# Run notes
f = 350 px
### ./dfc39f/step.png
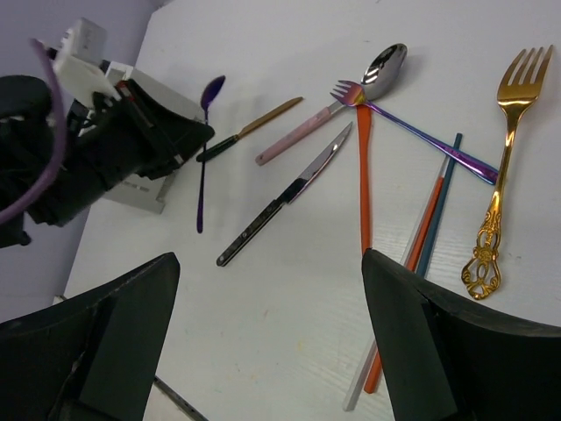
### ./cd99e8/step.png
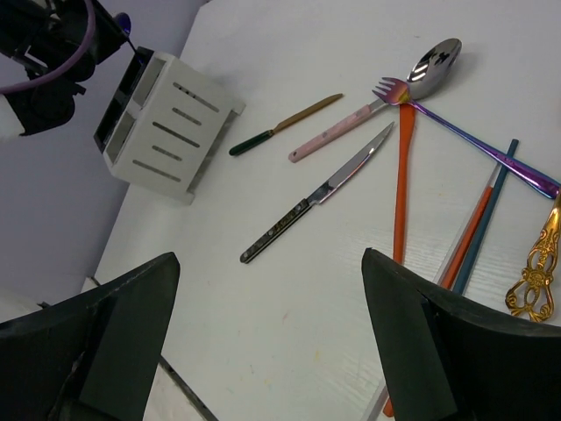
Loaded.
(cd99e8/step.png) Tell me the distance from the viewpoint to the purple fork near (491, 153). approximately 26.1 centimeters
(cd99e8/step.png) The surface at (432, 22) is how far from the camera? approximately 34.2 centimeters
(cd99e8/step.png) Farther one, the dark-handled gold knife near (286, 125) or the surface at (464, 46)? the dark-handled gold knife near (286, 125)
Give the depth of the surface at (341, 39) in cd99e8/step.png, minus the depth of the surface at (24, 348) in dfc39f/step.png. 37.3 centimeters
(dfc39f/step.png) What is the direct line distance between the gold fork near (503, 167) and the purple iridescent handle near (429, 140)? approximately 6.7 centimeters
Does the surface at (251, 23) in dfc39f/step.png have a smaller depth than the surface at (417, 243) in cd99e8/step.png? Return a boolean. false
